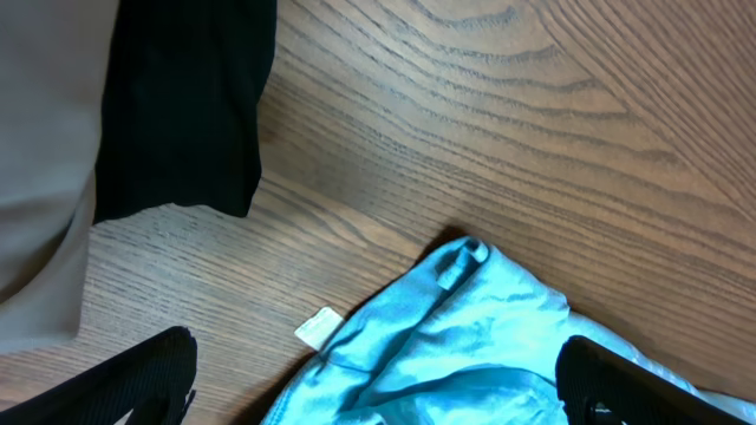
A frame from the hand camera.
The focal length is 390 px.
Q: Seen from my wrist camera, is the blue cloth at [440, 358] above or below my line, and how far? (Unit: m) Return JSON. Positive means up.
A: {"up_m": -0.096}
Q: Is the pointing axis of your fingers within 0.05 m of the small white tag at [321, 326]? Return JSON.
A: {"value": false}
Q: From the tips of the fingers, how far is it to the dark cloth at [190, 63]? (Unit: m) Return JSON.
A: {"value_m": 0.090}
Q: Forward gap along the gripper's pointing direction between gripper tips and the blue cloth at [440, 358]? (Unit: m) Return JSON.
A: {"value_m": 0.087}
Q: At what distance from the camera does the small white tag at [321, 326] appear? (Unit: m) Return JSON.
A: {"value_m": 0.225}
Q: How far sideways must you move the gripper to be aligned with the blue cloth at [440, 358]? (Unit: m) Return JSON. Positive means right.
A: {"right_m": 0.035}
